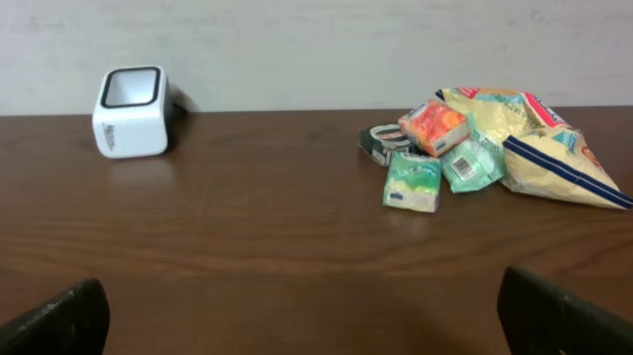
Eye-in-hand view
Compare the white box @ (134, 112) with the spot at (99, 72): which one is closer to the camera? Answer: the white box @ (134, 112)
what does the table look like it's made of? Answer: it looks like dark brown wood.
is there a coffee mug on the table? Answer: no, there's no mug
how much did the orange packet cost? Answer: can't tell from the photo
